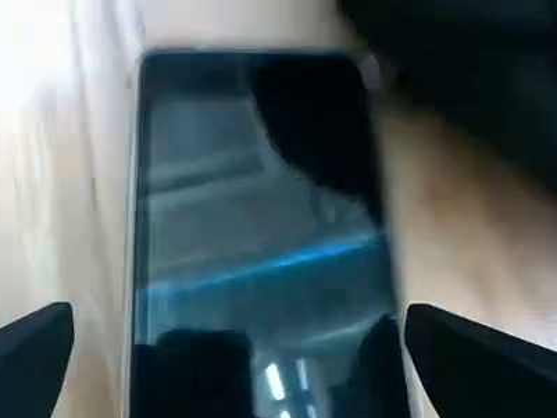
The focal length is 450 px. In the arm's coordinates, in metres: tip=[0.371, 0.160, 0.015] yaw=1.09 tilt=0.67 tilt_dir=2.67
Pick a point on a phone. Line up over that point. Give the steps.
Phone: pixel (270, 415)
Going straight down, the gripper lands at: (250, 336)
Error right in the picture ≈ 0.005 m
Error up in the picture ≈ -0.020 m
Picture right, in the arm's axes = (cos(yaw), sin(yaw)) = (cos(1.09), sin(1.09)) = (0.462, 0.887)
Picture up, in the arm's axes = (-sin(yaw), cos(yaw)) = (-0.887, 0.462)
Move = error right × picture right + error up × picture up = 0.005 × (0.462, 0.887) + (-0.020) × (-0.887, 0.462) = (0.020, -0.005) m
New position = tip + move = (0.371, 0.160) + (0.020, -0.005) = (0.391, 0.155) m
Length of the move = √(0.020² + (-0.005)²) = 0.021 m
Lined up before moving (within 0.02 m)? 0.021 ≥ 0.02, so no
